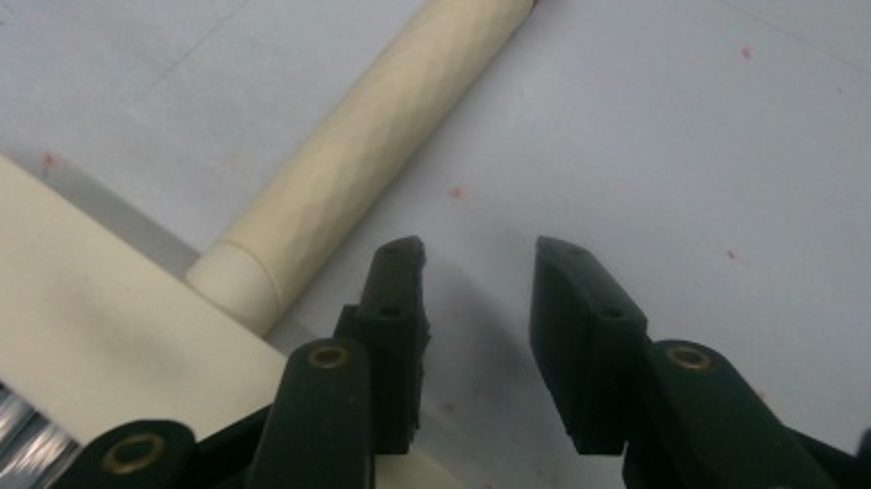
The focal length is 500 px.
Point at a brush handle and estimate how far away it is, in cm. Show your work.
Location: (366, 138)
Edges: (332, 113), (398, 170)
Apparent size = √((398 − 332)² + (170 − 113)²) = 87 px
Physical size ≈ 2.1 cm
Distance = focal length × physical size / apparent size = 500 × 2.1 / 87 = 12.1 cm
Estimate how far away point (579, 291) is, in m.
0.078
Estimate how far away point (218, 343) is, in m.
0.085
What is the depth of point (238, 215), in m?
0.121
